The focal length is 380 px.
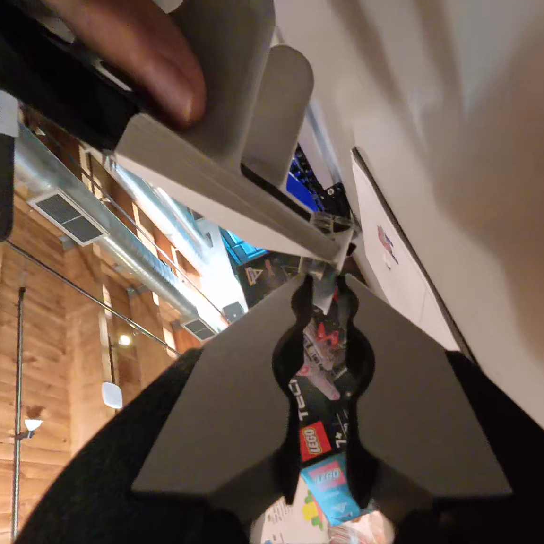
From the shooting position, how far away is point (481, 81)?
0.089 meters

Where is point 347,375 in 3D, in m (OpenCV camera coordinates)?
(0.080, 0.108, 0.373)

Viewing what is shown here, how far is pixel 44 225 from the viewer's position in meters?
5.000

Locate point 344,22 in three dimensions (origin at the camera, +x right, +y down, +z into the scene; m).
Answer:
(0.033, -0.101, 0.169)

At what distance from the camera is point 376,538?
0.374 m

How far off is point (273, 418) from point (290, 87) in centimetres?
12.4

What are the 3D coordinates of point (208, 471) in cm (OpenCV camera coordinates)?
(-1.1, 3.6, 6.6)

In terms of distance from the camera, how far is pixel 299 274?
0.445ft

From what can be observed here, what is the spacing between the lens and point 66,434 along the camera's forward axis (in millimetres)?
3688

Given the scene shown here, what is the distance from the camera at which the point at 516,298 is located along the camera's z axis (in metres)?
0.104

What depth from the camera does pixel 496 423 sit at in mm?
68

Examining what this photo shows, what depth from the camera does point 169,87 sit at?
10.8 cm

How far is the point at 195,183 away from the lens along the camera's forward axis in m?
0.111

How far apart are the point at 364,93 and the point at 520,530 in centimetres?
17.5
